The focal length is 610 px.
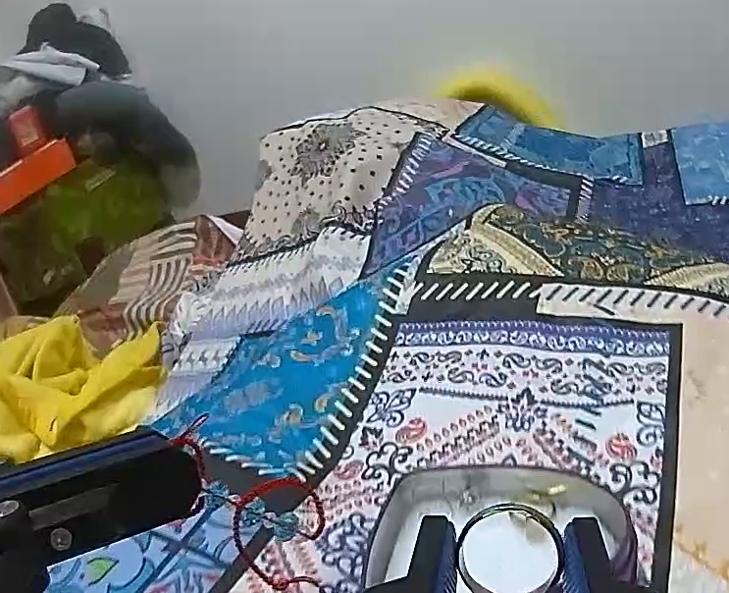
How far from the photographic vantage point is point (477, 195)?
0.631 meters

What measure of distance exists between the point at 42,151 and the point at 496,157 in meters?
1.262

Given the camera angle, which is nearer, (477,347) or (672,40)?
(477,347)

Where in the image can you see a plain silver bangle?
[510,555]

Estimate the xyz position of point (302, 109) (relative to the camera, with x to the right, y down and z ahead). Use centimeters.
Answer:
(-18.8, -52.3, 164.6)

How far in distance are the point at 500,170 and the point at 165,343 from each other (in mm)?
469

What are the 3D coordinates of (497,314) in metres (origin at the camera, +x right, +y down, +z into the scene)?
(0.079, 0.010, 0.356)

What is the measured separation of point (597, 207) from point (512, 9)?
88.6 centimetres

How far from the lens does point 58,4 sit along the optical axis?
1.665m

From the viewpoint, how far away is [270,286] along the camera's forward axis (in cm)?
64.7

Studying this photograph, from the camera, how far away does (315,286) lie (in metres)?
0.588

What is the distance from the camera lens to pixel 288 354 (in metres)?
0.384

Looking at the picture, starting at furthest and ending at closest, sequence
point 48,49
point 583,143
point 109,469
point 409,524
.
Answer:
point 48,49 > point 583,143 > point 409,524 > point 109,469

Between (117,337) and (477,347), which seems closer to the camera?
(477,347)

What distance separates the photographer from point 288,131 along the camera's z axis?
0.793 m

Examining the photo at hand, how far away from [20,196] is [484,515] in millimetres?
1624

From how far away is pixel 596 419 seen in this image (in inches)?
11.09

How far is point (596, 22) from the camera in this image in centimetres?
126.1
